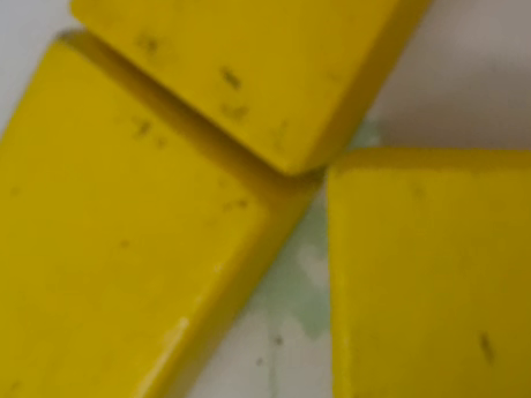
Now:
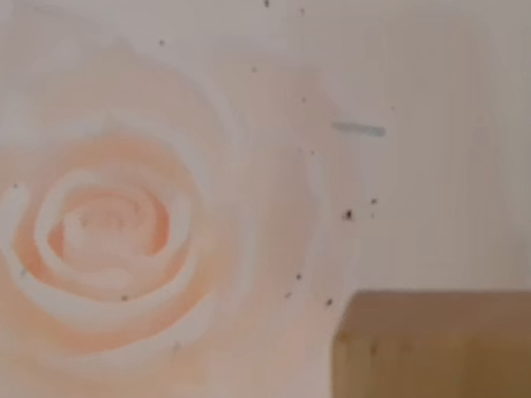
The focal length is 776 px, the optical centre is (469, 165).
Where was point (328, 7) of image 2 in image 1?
out of view
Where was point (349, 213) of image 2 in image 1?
out of view
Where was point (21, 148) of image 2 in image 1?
out of view
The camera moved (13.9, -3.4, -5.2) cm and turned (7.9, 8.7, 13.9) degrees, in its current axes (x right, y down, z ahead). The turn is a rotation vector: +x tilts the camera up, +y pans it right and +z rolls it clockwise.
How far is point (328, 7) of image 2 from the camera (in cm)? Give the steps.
Same point in image 1: out of view, so can't triangulate
Depth: about 14.3 cm
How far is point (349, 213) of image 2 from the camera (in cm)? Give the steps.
Same point in image 1: out of view, so can't triangulate
Depth: about 14.5 cm
